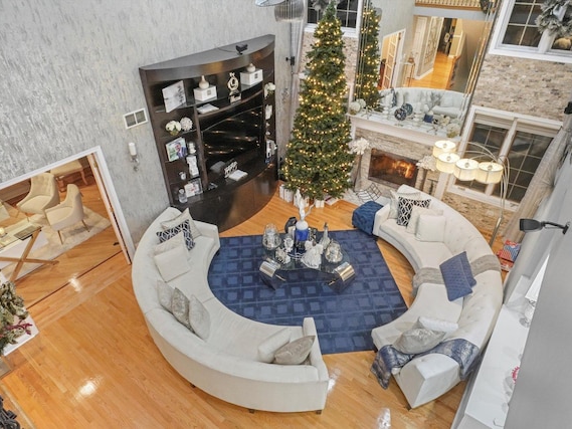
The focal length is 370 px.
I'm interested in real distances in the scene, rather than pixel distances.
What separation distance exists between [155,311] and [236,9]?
4.95 m

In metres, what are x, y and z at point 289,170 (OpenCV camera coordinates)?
(0.06, -0.88, 7.32)

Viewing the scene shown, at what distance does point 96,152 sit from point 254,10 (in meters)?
3.70

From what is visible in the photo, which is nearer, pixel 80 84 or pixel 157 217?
pixel 80 84

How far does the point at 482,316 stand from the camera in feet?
14.1

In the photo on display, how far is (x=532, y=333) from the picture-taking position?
2.35 m

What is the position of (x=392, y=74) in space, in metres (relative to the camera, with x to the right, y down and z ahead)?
(2.31, -3.03, 7.97)

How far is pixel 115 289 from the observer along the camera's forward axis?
566 centimetres

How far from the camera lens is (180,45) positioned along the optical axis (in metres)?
5.45

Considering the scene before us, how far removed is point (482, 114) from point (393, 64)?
278cm

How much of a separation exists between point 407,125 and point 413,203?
1586 mm

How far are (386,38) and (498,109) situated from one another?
9.68ft

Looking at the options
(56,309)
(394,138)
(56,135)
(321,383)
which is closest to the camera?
(321,383)

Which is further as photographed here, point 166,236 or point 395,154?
point 395,154

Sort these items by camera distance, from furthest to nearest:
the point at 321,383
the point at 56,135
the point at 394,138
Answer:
the point at 394,138 → the point at 56,135 → the point at 321,383

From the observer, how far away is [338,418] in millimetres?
4121

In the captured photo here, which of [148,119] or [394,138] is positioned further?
[394,138]

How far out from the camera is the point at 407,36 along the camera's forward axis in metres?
8.15

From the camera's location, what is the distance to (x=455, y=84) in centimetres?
755

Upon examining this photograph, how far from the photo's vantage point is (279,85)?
24.9 ft

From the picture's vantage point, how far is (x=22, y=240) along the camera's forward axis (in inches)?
233

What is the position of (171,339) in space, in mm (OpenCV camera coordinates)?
(-1269, 1381, 4053)

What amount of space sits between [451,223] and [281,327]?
10.6 ft
